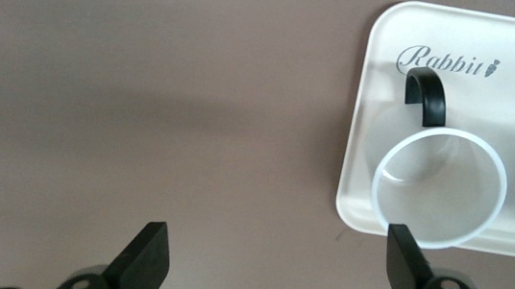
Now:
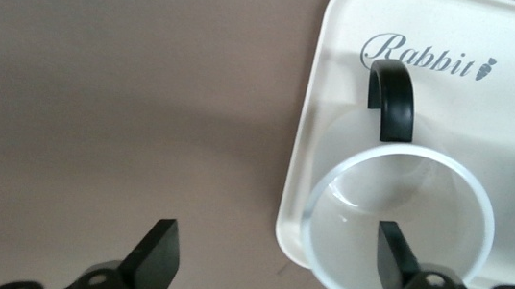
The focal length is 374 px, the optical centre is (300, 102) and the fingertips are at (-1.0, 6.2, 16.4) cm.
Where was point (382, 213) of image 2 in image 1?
[418, 184]
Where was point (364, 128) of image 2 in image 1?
[404, 118]
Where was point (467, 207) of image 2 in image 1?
[485, 173]
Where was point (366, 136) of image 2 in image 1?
[408, 124]
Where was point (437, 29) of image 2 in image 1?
[454, 41]
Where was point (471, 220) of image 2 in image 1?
[488, 182]
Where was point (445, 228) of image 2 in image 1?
[469, 188]
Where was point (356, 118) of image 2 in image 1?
[396, 112]
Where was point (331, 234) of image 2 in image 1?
[386, 199]
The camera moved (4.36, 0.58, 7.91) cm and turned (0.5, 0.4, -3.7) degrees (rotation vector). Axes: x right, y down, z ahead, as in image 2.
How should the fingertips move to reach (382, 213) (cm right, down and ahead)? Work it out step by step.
Match in image 1: (418, 184)
Lens distortion: small
Corrected for the turn = (418, 184) rotated by (-0.5, -0.4, 3.7) degrees = (410, 195)
Parallax in x = 410 − 382 = 28 px
Pixels from centre = 410 − 300 = 110 px
Depth = (focal length × move right − pixels from centre × move ahead) ÷ parallax = (374 × 4.36 − 110 × 7.91) ÷ 28 = (1630.64 − 870.1) ÷ 28 = 760.54 ÷ 28 = 27.2 cm
Right of the camera = (x − centre x) × depth ÷ focal length = (382 − 300) × 27.2 ÷ 374 = 6.0 cm
Down from the camera = (y − centre y) × depth ÷ focal length = (213 − 102) × 27.2 ÷ 374 = 8.1 cm
Offset = (right, down, depth) − fingertips = (6.0, 8.1, 27.2) − (-1.0, 6.2, 16.4) = (7.0, 1.9, 10.8) cm
Between the fingers? no
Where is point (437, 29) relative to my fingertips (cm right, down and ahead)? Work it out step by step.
Match in image 1: (454, 41)
Lens distortion: small
Corrected for the turn = (454, 41) rotated by (-0.5, -0.4, 3.7) degrees = (454, 54)
Parallax in y = 54 − 29 = 25 px
Pixels from centre = 54 − 102 = -48 px
Depth = (focal length × move down − pixels from centre × move ahead) ÷ parallax = (374 × 0.58 − (-48) × 7.91) ÷ 25 = (216.92 − (-379.68)) ÷ 25 = 596.6 ÷ 25 = 23.9 cm
Right of the camera = (x − centre x) × depth ÷ focal length = (437 − 300) × 23.9 ÷ 374 = 8.8 cm
Down from the camera = (y − centre y) × depth ÷ focal length = (29 − 102) × 23.9 ÷ 374 = -4.7 cm
Offset = (right, down, depth) − fingertips = (8.8, -4.7, 23.9) − (-1.0, 6.2, 16.4) = (9.8, -10.9, 7.5) cm
Between the fingers? no
